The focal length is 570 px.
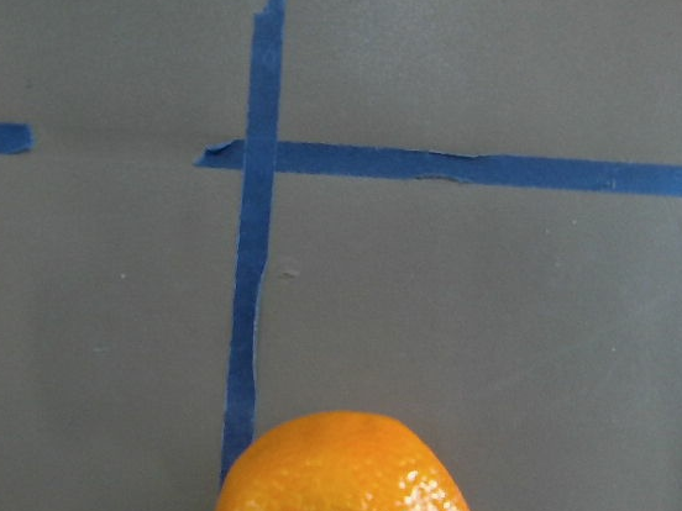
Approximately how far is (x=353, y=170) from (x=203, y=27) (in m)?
0.067

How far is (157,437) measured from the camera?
179 mm

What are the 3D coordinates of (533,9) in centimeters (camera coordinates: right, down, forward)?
(6.2, -8.0, 18.6)

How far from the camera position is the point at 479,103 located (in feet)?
0.606

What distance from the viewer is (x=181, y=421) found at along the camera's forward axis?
0.180m

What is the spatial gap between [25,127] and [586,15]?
18.4 cm

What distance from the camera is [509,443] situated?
186 mm

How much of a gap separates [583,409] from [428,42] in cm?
12.8

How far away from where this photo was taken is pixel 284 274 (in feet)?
0.595

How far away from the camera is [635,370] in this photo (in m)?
0.188

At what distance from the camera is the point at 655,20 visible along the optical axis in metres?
0.188

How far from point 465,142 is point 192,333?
106mm

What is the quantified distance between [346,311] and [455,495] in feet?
0.203

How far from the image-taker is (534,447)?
0.610 ft

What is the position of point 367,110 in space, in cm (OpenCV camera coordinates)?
(0.8, -4.7, 18.3)

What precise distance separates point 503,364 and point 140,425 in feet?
0.382

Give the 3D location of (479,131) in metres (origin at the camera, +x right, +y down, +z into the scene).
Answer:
(0.045, -0.040, 0.185)

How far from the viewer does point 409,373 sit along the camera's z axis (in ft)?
0.602
